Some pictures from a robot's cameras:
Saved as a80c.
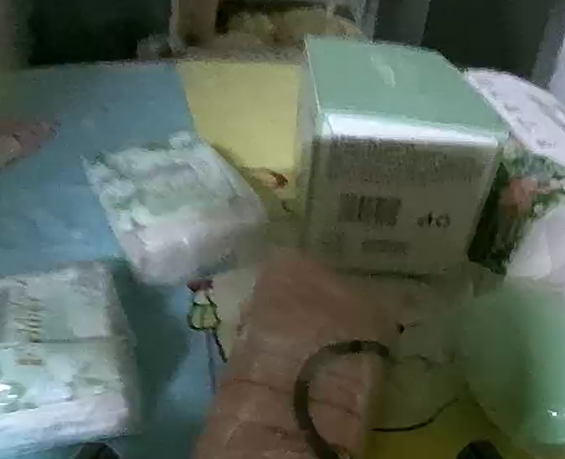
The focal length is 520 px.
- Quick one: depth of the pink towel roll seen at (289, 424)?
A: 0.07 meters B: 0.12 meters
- B
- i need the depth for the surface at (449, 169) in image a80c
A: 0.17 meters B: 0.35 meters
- A
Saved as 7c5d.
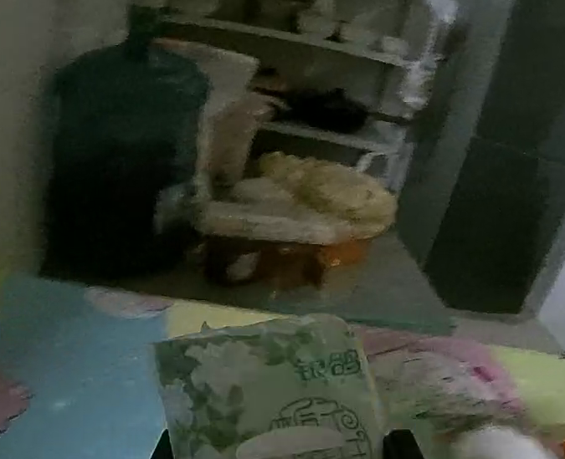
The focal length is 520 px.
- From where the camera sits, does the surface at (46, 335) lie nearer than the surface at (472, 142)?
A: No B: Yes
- B
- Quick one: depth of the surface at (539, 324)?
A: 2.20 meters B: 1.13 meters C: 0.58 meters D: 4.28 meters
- A
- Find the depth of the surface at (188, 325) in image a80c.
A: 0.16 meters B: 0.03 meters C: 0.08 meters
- A
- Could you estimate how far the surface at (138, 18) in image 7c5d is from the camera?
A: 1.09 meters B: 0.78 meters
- B
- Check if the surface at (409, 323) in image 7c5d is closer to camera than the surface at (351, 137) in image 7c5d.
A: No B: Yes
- B
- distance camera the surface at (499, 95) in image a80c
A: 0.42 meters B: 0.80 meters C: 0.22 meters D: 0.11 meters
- C
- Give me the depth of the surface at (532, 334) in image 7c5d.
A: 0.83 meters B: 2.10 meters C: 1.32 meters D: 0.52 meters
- B
